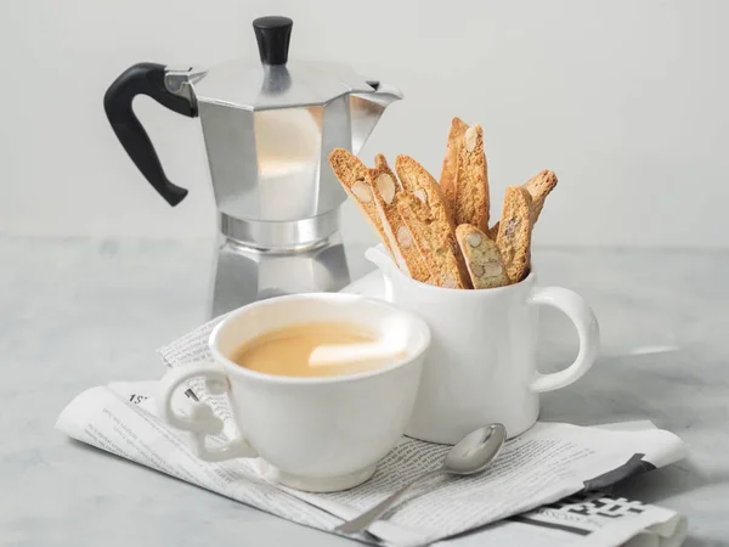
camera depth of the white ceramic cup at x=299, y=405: 79.5 centimetres
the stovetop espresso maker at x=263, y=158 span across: 14.5 centimetres
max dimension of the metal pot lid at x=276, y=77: 10.0 centimetres
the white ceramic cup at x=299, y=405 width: 9.1 centimetres
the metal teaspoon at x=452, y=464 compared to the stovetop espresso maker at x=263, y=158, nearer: The metal teaspoon
